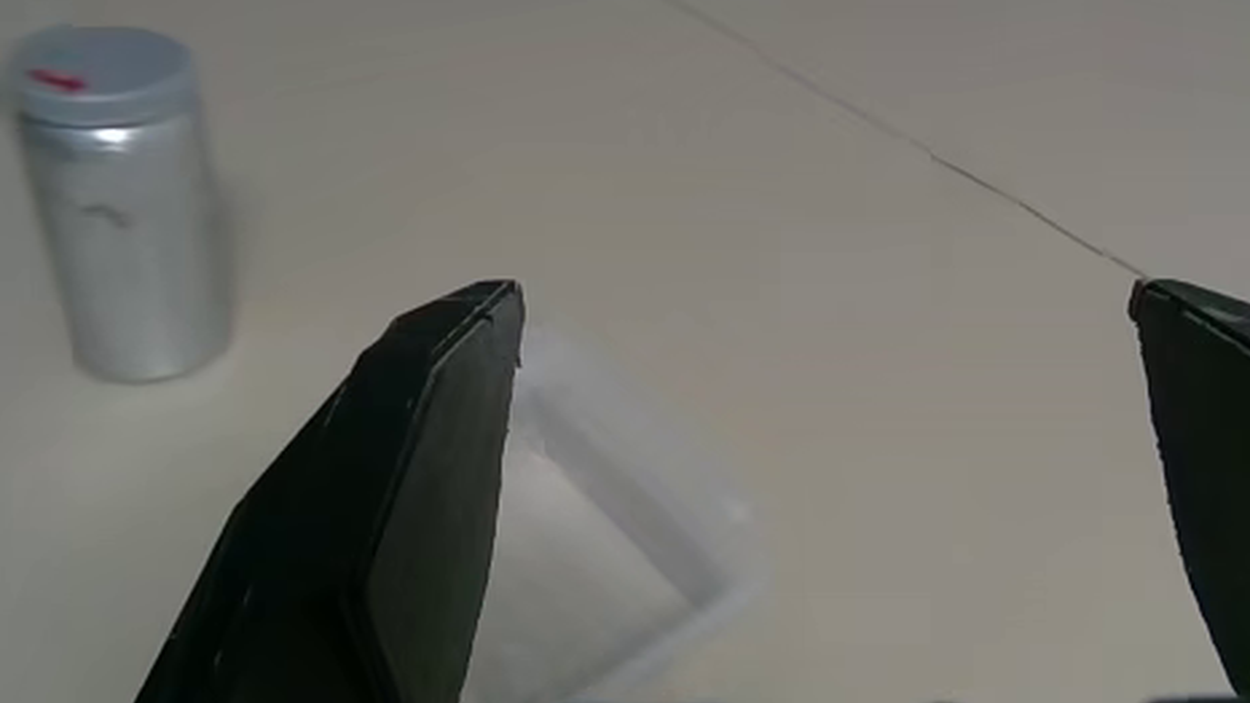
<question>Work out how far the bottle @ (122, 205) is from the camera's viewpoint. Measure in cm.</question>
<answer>Approximately 34.1 cm.</answer>
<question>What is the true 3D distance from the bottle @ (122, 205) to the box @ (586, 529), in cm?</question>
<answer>Approximately 18.5 cm.</answer>
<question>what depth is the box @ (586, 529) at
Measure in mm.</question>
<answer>Approximately 357 mm.</answer>
